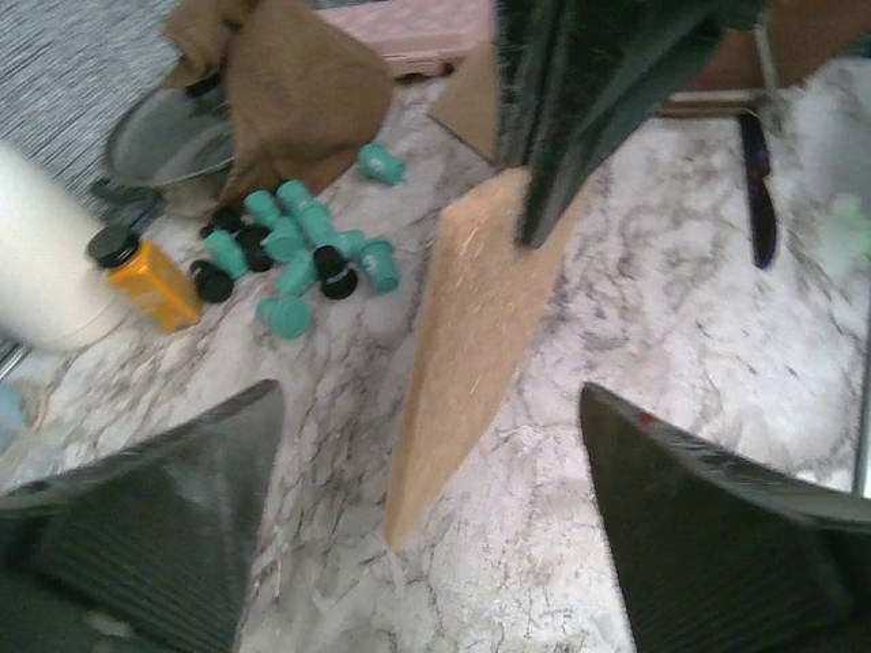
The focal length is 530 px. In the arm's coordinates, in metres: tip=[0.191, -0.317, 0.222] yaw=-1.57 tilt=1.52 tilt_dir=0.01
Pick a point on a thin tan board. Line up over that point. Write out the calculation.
Thin tan board: pixel (470, 327)
Spot straight below the gripper: (420, 405)
Error right in the image ≈ 0.017 m
Error up in the image ≈ 0.022 m
Image right, in the arm's axes = (cos(yaw), sin(yaw)) = (cos(-1.57), sin(-1.57)) = (0.001, -1.000)
Image up, in the arm's axes = (-sin(yaw), cos(yaw)) = (1.000, 0.001)
Move = error right × image right + error up × image up = 0.017 × (0.001, -1.000) + 0.022 × (1.000, 0.001) = (0.022, -0.017) m
Target = tip + move = (0.191, -0.317) + (0.022, -0.017) = (0.213, -0.334) m
Length of the move = √(0.022² + (-0.017)²) = 0.028 m
Lined up to begin with (within 0.02 m)? 0.028 ≥ 0.02, so no
